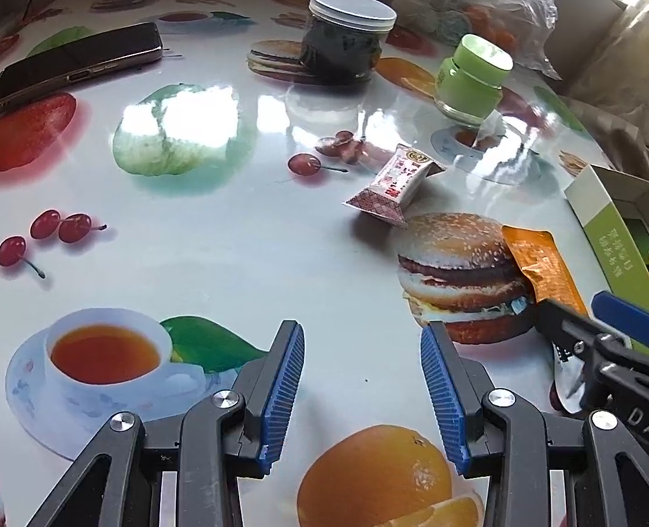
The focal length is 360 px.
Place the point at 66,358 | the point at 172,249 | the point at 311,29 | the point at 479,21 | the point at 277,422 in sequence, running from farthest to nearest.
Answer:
the point at 479,21 > the point at 311,29 > the point at 172,249 > the point at 66,358 > the point at 277,422

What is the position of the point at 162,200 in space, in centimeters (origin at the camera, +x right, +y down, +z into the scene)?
(-8.2, -3.0, 16.5)

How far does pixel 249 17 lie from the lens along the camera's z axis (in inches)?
11.64

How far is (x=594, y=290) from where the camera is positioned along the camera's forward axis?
196mm

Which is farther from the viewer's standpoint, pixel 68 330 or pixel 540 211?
pixel 540 211

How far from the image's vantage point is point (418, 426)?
0.437 feet

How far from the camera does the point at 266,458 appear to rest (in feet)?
0.229

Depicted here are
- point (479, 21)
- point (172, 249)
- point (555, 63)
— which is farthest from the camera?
point (555, 63)

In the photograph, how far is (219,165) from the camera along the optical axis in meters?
0.183

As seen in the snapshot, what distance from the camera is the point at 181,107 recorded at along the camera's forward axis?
0.665ft

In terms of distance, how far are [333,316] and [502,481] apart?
0.107 metres

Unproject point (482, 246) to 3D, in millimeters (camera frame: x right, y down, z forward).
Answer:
(92, -9, 193)

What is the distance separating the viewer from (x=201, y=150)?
0.187 meters

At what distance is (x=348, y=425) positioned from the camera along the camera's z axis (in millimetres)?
129

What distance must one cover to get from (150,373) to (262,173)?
0.383ft

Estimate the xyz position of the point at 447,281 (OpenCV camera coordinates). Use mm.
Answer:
(62, 10, 174)

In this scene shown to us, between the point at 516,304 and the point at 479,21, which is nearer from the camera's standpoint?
the point at 516,304

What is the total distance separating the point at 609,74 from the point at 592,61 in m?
0.047

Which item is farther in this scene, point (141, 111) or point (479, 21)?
point (479, 21)

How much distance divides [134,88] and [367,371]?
0.235 metres

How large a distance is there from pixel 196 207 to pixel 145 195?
1.16 inches

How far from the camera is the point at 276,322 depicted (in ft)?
0.479

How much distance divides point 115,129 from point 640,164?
2.587ft
